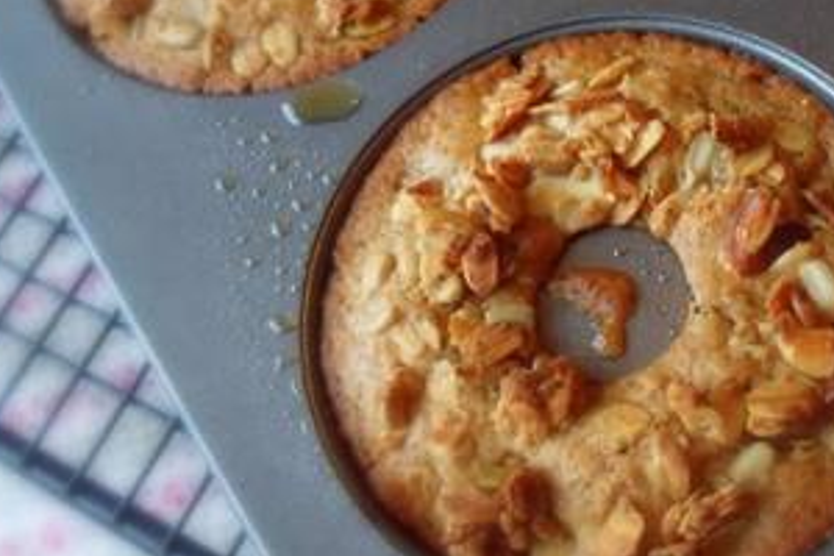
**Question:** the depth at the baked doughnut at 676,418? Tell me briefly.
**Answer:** Roughly 28.7 cm.

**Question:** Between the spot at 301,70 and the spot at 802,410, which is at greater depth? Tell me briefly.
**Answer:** The spot at 301,70.

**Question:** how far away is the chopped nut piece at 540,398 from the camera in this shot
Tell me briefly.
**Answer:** Estimated at 29.0 cm.

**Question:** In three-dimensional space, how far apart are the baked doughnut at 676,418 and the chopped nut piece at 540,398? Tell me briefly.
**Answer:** It comes to 1.9 cm.

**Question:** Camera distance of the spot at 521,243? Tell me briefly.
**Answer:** About 30.3 cm from the camera.

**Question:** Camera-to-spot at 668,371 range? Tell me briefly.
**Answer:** The camera is 29.1 cm from the spot at 668,371.

